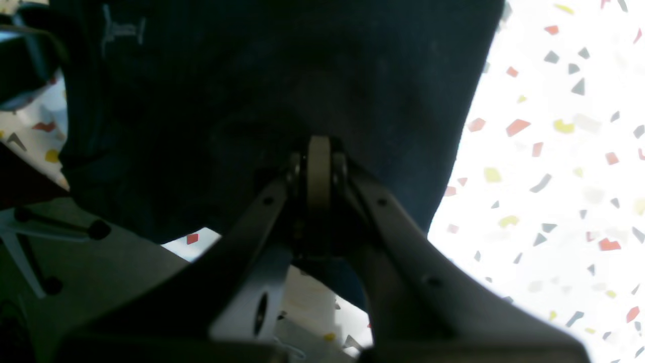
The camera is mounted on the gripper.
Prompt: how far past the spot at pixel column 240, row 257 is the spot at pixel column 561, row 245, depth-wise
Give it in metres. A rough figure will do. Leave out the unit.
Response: 0.12

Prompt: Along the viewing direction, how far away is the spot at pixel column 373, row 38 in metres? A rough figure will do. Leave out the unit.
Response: 0.17

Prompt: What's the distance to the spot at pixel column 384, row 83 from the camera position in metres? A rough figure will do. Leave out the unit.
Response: 0.17

